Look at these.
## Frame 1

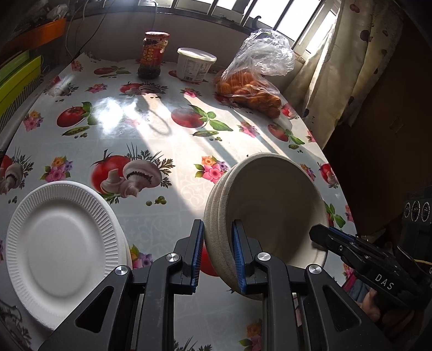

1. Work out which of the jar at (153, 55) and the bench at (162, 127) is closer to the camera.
the bench
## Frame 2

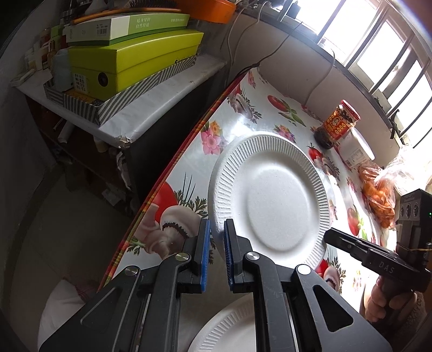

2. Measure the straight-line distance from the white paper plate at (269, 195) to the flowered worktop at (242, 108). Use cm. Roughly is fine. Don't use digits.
twenty-one centimetres
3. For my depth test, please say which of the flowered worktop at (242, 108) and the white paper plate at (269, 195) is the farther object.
the flowered worktop
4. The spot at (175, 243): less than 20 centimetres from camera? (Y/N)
Y
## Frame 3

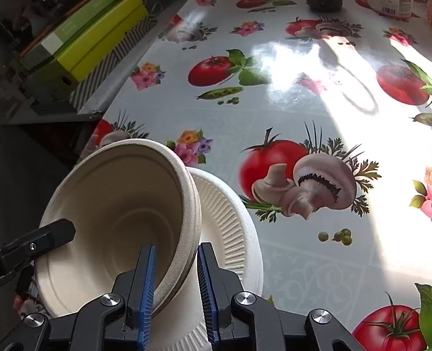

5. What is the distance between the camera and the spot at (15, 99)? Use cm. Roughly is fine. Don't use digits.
sixty-eight centimetres
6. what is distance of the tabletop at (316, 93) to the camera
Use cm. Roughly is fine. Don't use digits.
twenty-four centimetres
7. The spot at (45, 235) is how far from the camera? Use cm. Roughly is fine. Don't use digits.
thirteen centimetres
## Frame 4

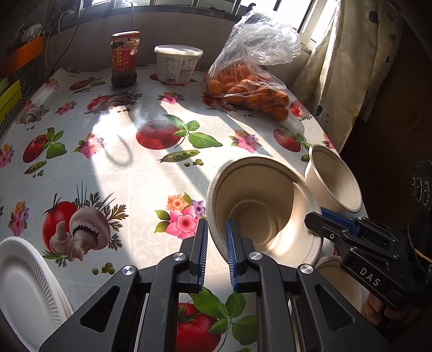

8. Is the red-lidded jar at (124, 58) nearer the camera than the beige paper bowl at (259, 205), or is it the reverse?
the beige paper bowl
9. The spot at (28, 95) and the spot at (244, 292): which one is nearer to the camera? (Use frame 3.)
the spot at (244, 292)
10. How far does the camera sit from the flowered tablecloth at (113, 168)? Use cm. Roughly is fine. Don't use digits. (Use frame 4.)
eighteen centimetres
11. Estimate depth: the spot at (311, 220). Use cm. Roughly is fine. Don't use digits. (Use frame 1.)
sixteen centimetres
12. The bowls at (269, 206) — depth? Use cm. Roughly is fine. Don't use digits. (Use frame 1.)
seventeen centimetres
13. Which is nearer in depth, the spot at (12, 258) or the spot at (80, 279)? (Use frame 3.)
the spot at (12, 258)
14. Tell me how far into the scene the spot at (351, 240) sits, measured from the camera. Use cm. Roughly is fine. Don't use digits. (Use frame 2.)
fourteen centimetres
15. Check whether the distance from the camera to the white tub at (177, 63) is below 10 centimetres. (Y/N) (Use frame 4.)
N
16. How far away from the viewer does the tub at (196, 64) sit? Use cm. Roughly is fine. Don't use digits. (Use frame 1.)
thirty-nine centimetres
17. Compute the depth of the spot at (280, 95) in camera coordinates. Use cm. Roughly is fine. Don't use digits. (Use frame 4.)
thirty-two centimetres
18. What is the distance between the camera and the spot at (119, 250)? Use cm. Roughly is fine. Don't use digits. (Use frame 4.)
thirteen centimetres
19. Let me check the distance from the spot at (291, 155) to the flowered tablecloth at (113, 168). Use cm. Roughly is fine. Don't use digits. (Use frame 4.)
twenty-nine centimetres
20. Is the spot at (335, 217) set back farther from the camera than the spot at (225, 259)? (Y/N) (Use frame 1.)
Y
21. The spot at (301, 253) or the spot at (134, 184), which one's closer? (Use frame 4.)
the spot at (301, 253)
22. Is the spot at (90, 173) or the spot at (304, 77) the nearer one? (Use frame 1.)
the spot at (90, 173)
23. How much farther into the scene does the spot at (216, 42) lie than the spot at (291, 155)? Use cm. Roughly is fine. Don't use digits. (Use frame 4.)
fourteen centimetres
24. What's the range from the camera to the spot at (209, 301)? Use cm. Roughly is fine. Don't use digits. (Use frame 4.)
thirteen centimetres
